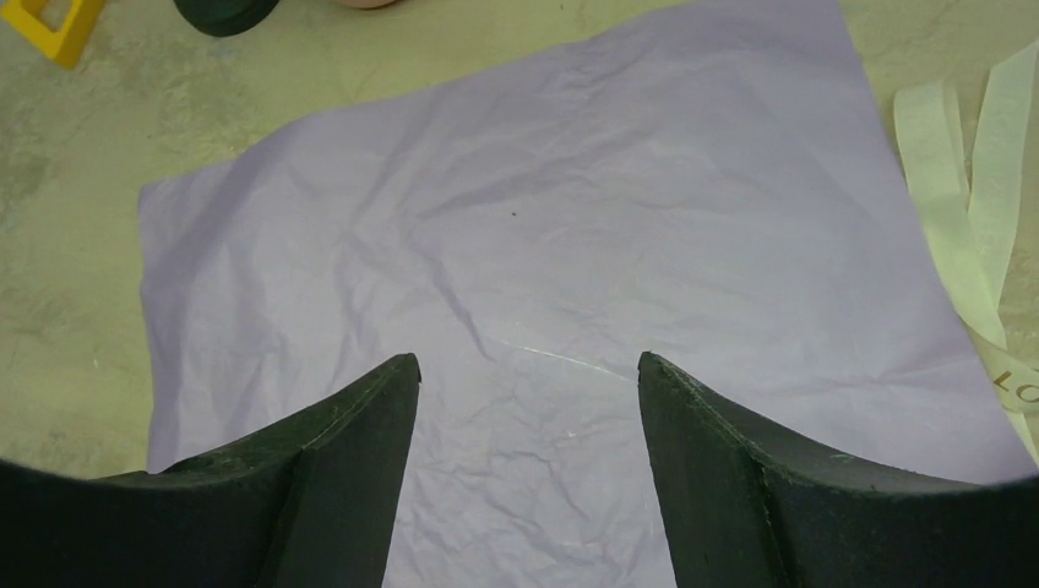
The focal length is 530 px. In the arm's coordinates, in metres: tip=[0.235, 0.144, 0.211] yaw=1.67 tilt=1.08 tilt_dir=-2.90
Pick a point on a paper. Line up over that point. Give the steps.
Paper: at (982, 208)
Going straight down, the gripper lands at: (601, 419)
Error right in the picture ≈ 0.224 m
Error up in the picture ≈ 0.116 m
Picture right, in the arm's axes = (cos(yaw), sin(yaw)) = (cos(1.67), sin(1.67)) = (-0.099, 0.995)
Picture up, in the arm's axes = (-sin(yaw), cos(yaw)) = (-0.995, -0.099)
Move = error right × picture right + error up × picture up = 0.224 × (-0.099, 0.995) + 0.116 × (-0.995, -0.099) = (-0.138, 0.211) m
Goal = tip + move = (0.235, 0.144) + (-0.138, 0.211) = (0.097, 0.355) m
Length of the move = √((-0.138)² + 0.211²) = 0.252 m
Already lined up (within 0.02 m)? 0.252 ≥ 0.02, so no
